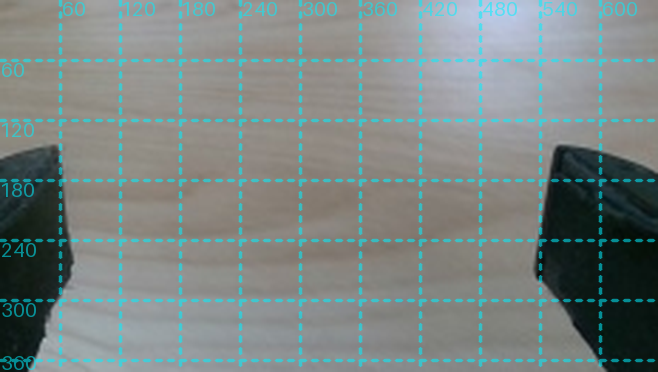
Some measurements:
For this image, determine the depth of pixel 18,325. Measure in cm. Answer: From the viewpoint of this photo, pixel 18,325 is 7.6 cm away.
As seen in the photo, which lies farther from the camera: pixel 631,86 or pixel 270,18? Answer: Given pixel 631,86 and pixel 270,18, the farther one from the lens is pixel 270,18.
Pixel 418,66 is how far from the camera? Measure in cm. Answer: Along the camera's viewing axis, pixel 418,66 is 23.9 cm out.
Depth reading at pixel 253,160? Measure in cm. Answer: Along the camera's viewing axis, pixel 253,160 is 21.5 cm out.
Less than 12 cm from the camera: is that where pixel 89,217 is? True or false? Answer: False
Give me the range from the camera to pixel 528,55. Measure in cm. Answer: In this image, the depth of pixel 528,55 is roughly 23.8 cm.
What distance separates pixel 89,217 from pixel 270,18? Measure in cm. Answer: Pixel 270,18 lies at a distance from pixel 89,217 of about 11.8 cm.
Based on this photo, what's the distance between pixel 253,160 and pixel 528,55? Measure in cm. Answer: Pixel 253,160 and pixel 528,55 are 11.1 cm apart.
